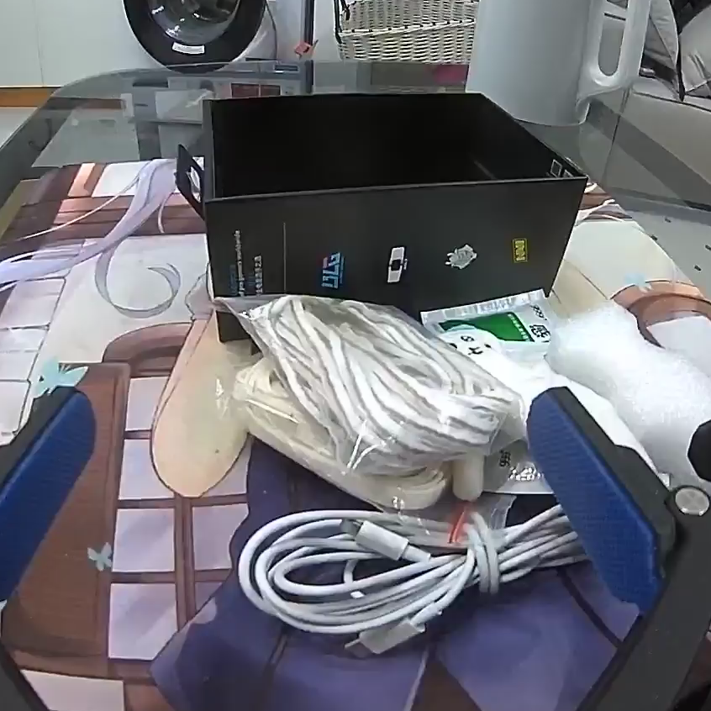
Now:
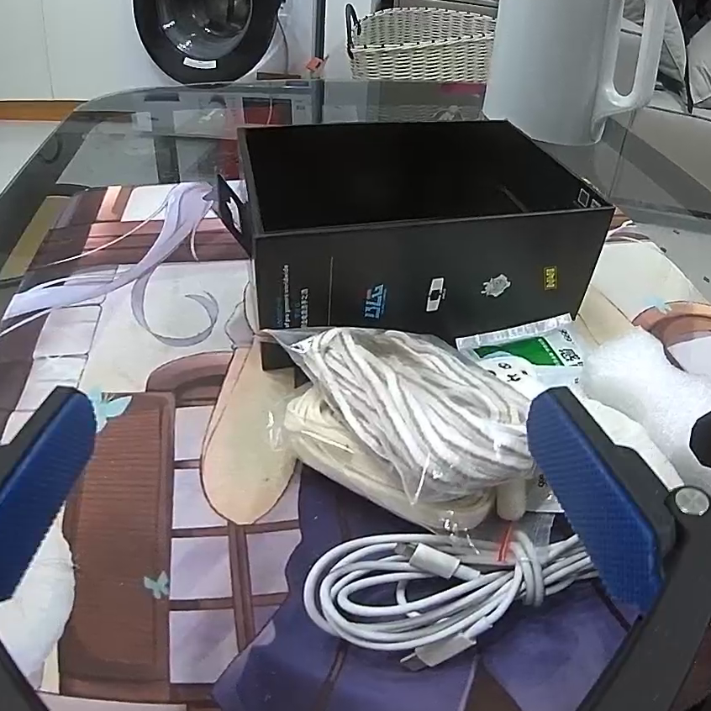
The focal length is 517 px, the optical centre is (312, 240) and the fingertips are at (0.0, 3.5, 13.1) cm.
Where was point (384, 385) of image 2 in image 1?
[329, 351]
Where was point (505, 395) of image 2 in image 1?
[462, 367]
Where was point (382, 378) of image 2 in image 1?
[328, 344]
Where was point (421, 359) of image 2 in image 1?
[376, 329]
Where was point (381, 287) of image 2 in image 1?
[338, 255]
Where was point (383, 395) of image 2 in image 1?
[327, 361]
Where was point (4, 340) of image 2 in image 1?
out of view
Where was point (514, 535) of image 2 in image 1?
[469, 516]
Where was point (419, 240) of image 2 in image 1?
[379, 208]
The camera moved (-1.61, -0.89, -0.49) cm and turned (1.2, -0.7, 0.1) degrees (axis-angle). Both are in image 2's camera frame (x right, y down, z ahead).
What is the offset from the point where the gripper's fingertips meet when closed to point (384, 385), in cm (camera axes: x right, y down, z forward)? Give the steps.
Same point in image 1: (329, 351)
Lens distortion: small
Corrected for the turn = (329, 351) rotated by (-1.2, 0.7, -0.1) degrees = (336, 362)
Disparity in x = 336 - 384 = -48 px
Pixels from centre = 336 - 312 = 24 px
Depth = (focal length · move right - pixels from centre · move ahead) / disparity = (517 · (-1.61) - 24 · (-0.49)) / (-48) = (-832.37 - (-11.76)) / (-48) = -820.61 / (-48) = 17.1 cm
Right of the camera ≈ 2.5 cm
Down from the camera ≈ 5.0 cm
Offset = (right, down, depth) - fingertips = (2.5, 5.0, 17.1) - (0.0, 3.5, 13.1) = (2.5, 1.5, 4.0) cm
Between the fingers? no
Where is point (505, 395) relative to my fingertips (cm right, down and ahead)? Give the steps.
Same point in image 1: (462, 367)
Lens distortion: too large to triangulate
Estimated depth ≈ 16.7 cm
Right of the camera ≈ 6.8 cm
Down from the camera ≈ 5.4 cm
Offset = (right, down, depth) - fingertips = (6.8, 5.4, 16.7) - (0.0, 3.5, 13.1) = (6.8, 1.9, 3.6) cm
Between the fingers? no
